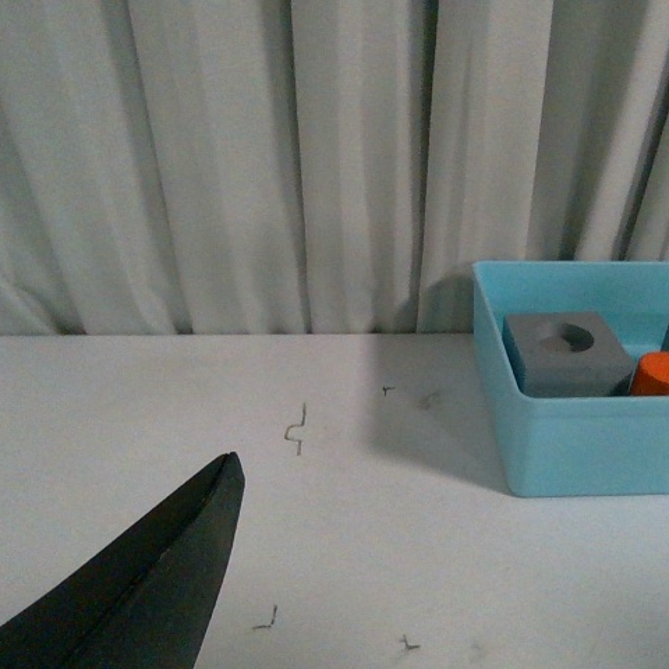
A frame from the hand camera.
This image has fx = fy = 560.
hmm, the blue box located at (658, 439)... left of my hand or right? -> Right
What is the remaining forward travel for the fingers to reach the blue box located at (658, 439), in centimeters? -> ~23.6 centimeters
